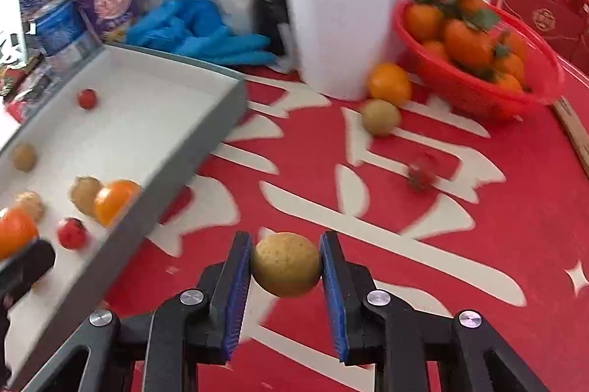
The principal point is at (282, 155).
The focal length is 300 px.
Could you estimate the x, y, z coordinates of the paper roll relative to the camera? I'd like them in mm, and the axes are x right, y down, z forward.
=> (37, -96, 191)
